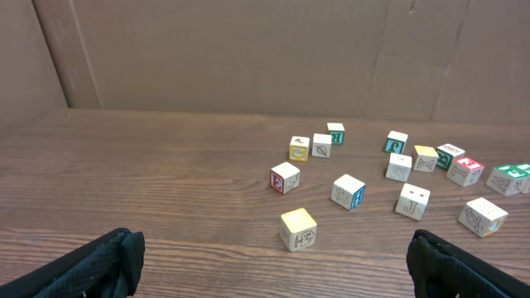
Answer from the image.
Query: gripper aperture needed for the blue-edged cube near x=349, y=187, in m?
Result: It measures about 0.042 metres.
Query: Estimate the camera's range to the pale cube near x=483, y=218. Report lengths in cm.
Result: The camera is 30.3 centimetres from the pale cube near x=483, y=218.
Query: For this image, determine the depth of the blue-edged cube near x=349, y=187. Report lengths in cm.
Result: I'd say 34.1 centimetres.
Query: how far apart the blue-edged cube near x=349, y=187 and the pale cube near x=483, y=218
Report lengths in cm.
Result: Best guess: 15.0 centimetres.
